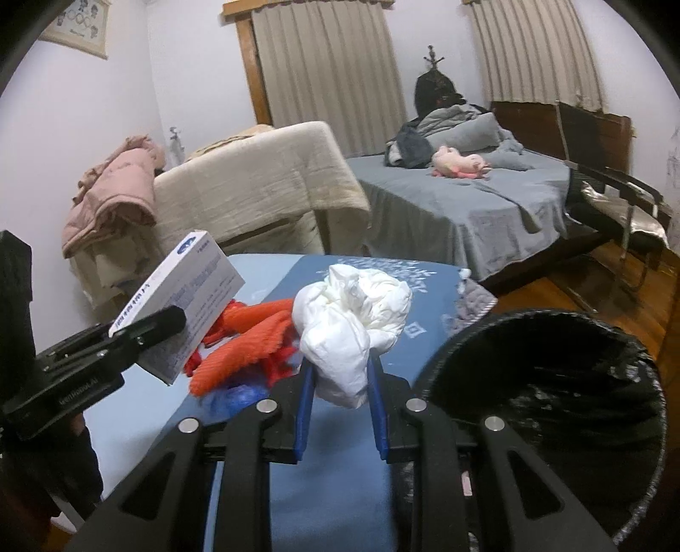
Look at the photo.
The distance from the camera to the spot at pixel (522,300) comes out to 98 centimetres.
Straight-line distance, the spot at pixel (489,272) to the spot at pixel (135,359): 105 centimetres.
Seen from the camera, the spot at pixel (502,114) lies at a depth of 201 centimetres.
